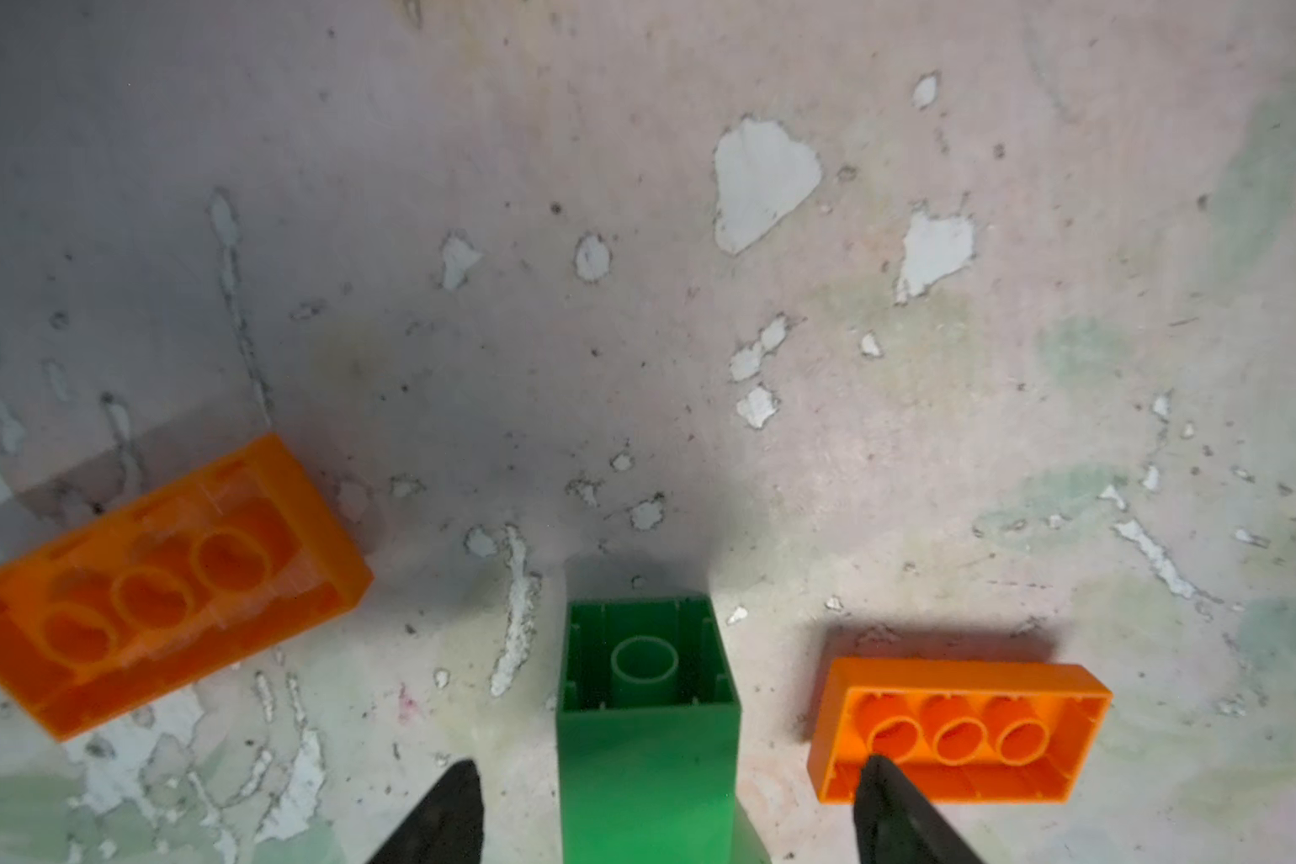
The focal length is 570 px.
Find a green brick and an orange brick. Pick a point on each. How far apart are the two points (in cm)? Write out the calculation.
Green brick: pixel (649, 779), depth ≈ 9.8 cm
Orange brick: pixel (143, 586), depth ≈ 9.9 cm
Gap across the image ≈ 9.4 cm
Depth gap = 9.9 − 9.8 = 0.1 cm
Total distance = √(gap across the image² + depth gap²) = √(9.4² + 0.1²) = 9.4 cm
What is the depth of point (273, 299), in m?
0.093
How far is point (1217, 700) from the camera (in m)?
0.155
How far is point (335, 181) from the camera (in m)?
0.088
